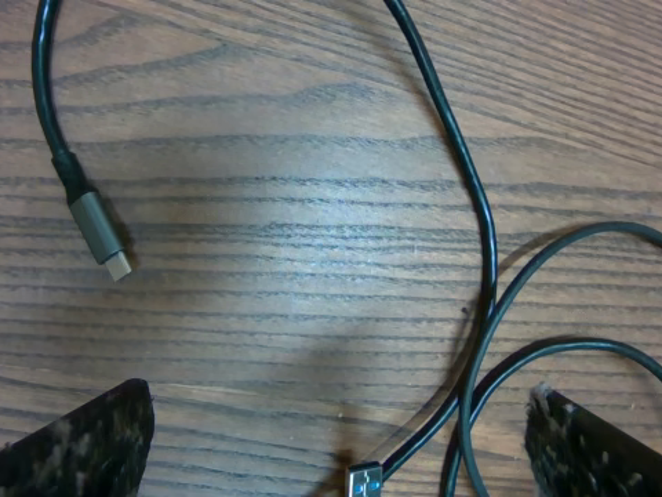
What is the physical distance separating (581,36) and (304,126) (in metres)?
0.130

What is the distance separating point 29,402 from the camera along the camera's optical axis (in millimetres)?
145

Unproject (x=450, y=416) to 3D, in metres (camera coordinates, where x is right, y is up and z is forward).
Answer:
(0.047, -0.067, 0.176)

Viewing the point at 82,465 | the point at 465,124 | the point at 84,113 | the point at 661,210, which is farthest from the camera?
the point at 661,210

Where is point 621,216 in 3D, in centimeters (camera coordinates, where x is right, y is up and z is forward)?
(12.9, 1.4, 19.4)

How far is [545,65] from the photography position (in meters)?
0.185

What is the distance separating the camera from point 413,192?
17.3 centimetres

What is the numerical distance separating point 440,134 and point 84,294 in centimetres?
14.0

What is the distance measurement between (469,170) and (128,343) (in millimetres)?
139

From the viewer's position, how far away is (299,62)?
0.164m

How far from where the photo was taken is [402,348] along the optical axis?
172 mm

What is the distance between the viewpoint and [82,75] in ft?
0.488

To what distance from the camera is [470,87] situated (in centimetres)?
17.8

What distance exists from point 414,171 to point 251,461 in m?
0.122

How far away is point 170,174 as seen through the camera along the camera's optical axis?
154mm

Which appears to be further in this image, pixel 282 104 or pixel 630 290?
pixel 630 290

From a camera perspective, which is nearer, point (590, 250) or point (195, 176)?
point (195, 176)

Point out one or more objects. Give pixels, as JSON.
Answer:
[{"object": "cables", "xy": [490, 242]}]
